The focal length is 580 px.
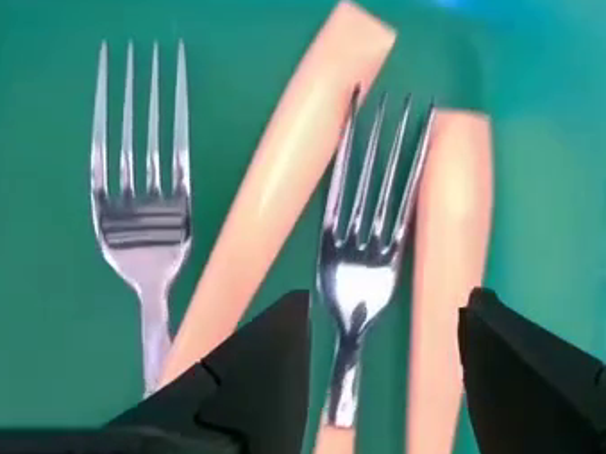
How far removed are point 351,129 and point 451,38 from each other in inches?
1.57

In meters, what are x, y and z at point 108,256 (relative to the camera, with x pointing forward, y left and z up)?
(0.163, 0.054, -0.008)

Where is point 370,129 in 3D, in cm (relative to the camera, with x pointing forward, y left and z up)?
(16.5, -2.0, 2.8)

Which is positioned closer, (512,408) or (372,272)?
(512,408)

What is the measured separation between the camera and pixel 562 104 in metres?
0.167

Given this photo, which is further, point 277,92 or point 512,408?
point 277,92

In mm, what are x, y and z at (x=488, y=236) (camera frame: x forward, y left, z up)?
(168, -55, -3)

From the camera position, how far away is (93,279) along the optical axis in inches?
6.44

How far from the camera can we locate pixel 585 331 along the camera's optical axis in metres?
0.172

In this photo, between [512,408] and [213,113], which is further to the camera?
[213,113]

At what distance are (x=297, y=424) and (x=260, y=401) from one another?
0.027 metres

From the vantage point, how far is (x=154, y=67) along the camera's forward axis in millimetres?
161

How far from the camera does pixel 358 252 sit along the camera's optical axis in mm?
167

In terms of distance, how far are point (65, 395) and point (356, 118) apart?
0.373 feet

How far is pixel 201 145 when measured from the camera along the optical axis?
0.163 meters

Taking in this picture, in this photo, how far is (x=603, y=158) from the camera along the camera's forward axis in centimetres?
16.9

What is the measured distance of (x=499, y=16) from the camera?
0.164 meters

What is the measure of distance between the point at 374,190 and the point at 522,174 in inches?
1.77

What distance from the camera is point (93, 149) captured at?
161mm

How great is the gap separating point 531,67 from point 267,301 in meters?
0.104

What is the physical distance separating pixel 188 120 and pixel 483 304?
10.1 centimetres
